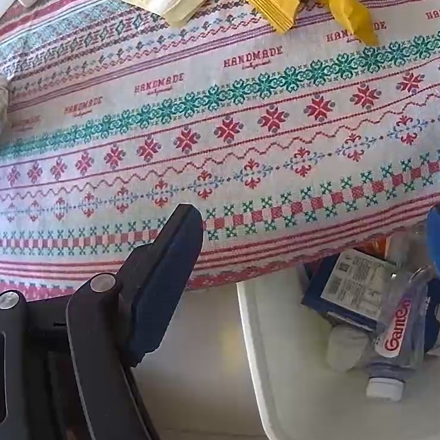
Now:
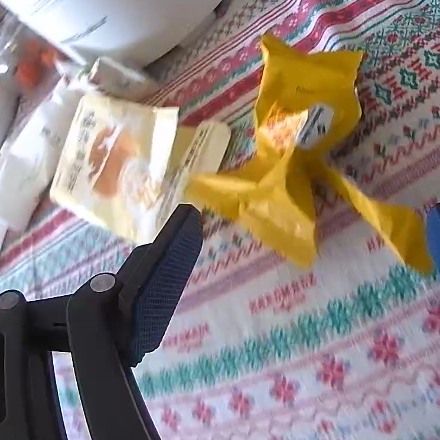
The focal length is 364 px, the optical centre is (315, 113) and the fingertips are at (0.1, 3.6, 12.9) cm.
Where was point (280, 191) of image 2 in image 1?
out of view
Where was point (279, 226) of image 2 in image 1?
[272, 1]
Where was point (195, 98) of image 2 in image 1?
out of view
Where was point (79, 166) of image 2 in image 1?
out of view
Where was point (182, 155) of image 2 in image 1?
out of view
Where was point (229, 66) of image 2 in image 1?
out of view
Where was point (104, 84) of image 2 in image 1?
out of view
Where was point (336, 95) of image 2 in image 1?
out of view
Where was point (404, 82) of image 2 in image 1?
out of view
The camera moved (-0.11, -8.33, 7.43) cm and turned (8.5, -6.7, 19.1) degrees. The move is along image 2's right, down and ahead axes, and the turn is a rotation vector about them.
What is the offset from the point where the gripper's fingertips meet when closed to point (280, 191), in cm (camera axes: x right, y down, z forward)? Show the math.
In image 1: out of view, so can't triangulate
Depth ≈ 15.1 cm
Right of the camera = (x − centre x) × depth ÷ focal length = (280 − 315) × 15.1 ÷ 364 = -1.5 cm
Down from the camera = (y − centre y) × depth ÷ focal length = (191 − 113) × 15.1 ÷ 364 = 3.2 cm
From the fingertips = (right, down, depth) − fingertips = (-1.5, 3.2, 15.1) − (0.1, 3.6, 12.9) = (-1.6, -0.4, 2.2) cm
Is that point where the fingertips would close? no
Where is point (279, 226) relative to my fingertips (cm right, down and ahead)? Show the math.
In image 1: (272, 1)
Lens distortion: small
Corrected for the turn = (272, 1) rotated by (-8.5, 6.7, -19.1) degrees = (291, 70)
Disparity in y = 70 − 226 = -156 px
Pixels from centre = 70 − 113 = -43 px
Depth = (focal length × move down − pixels from centre × move ahead) ÷ disparity = (364 × (-8.33) − (-43) × 7.43) ÷ (-156) = (-3032.12 − (-319.49)) ÷ (-156) = -2712.63 ÷ (-156) = 17.4 cm
Right of the camera ≈ -1.8 cm
Down from the camera ≈ 5.6 cm
From the fingertips = (right, down, depth) − fingertips = (-1.8, 5.6, 17.4) − (0.1, 3.6, 12.9) = (-1.9, 2.0, 4.5) cm
Is that point where the fingertips would close? no
